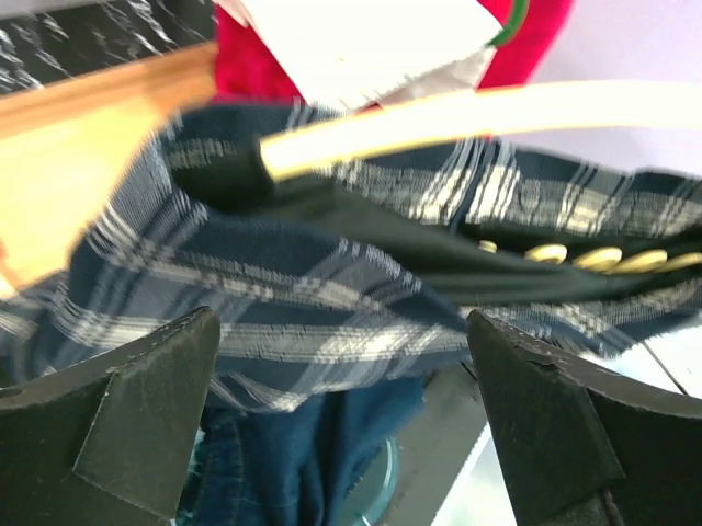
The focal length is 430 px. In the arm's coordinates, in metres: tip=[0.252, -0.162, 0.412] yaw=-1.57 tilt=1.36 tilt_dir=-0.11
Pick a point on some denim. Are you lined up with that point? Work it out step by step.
Denim: pixel (271, 468)
Spot straight below the gripper: (241, 388)
Error right in the picture ≈ 0.071 m
Error up in the picture ≈ -0.041 m
Picture right, in the arm's axes = (cos(yaw), sin(yaw)) = (cos(-1.57), sin(-1.57)) = (0.001, -1.000)
Picture up, in the arm's axes = (-sin(yaw), cos(yaw)) = (1.000, 0.001)
Move = error right * picture right + error up * picture up = 0.071 * (0.001, -1.000) + (-0.041) * (1.000, 0.001) = (-0.041, -0.071) m
New position = tip + move = (0.252, -0.162) + (-0.041, -0.071) = (0.211, -0.233) m
Length of the move = sqrt((-0.041)^2 + (-0.071)^2) = 0.082 m
Lined up (within 0.02 m)? 0.082 >= 0.02, so no
